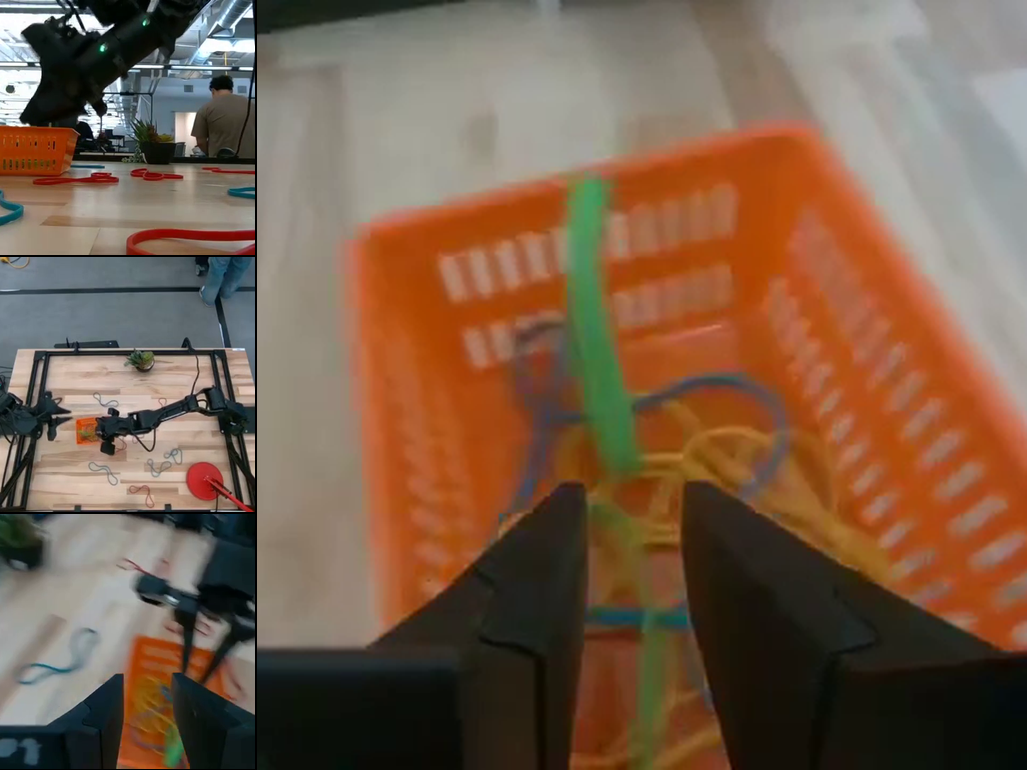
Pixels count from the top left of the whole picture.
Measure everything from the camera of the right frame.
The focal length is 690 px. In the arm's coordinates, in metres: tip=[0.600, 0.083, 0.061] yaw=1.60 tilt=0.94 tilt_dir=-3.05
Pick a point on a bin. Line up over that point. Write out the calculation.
Bin: pixel (909, 428)
Where the gripper would land: (641, 610)
Error right in the image ≈ 0.058 m
Error up in the image ≈ 0.027 m
Image right, in the arm's axes = (cos(yaw), sin(yaw)) = (cos(1.60), sin(1.60)) = (-0.029, 1.000)
Image up, in the arm's axes = (-sin(yaw), cos(yaw)) = (-1.000, -0.029)
Move = error right × image right + error up × image up = 0.058 × (-0.029, 1.000) + 0.027 × (-1.000, -0.029) = (-0.029, 0.057) m
Target = tip + move = (0.600, 0.083) + (-0.029, 0.057) = (0.571, 0.140) m
Length of the move = √((-0.029)² + 0.057²) = 0.064 m
Already lined up (within 0.02 m)? 0.064 ≥ 0.02, so no
